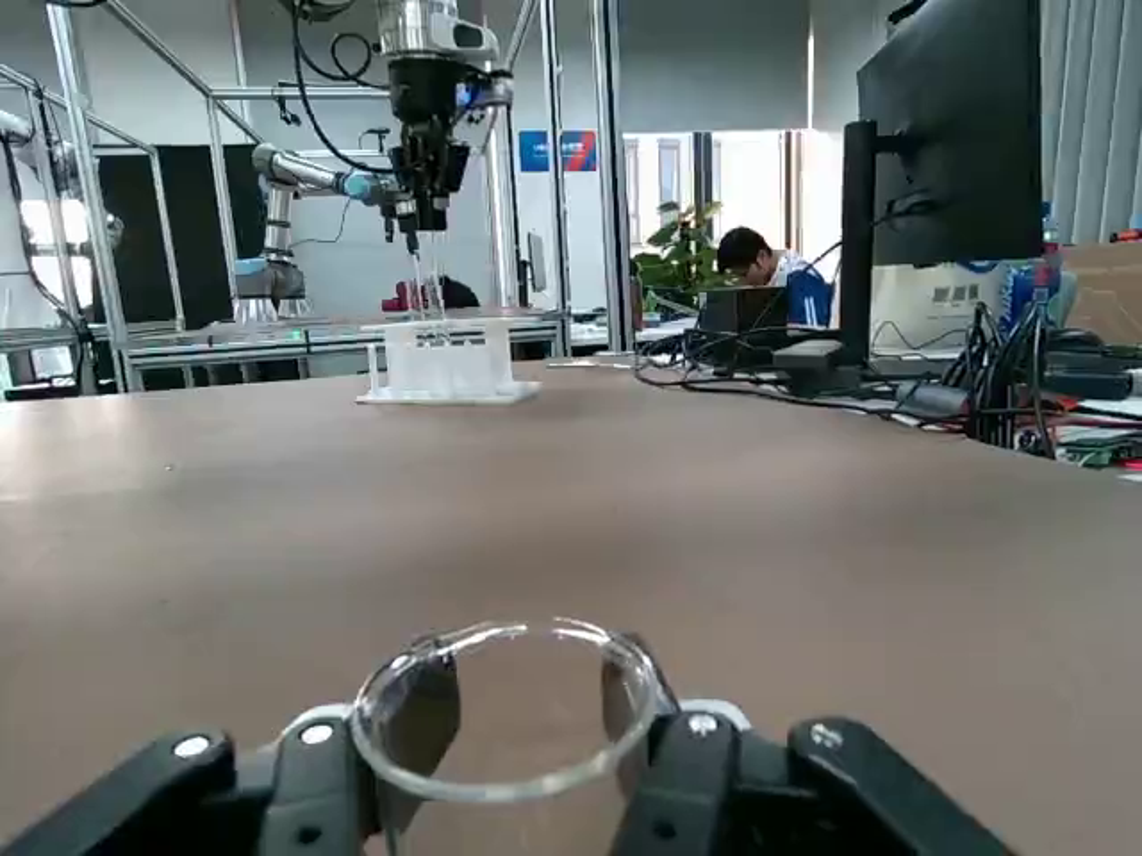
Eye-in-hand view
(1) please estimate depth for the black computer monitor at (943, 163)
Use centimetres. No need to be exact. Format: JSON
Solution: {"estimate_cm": 82}
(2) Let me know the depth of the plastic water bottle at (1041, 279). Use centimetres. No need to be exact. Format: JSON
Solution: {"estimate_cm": 115}
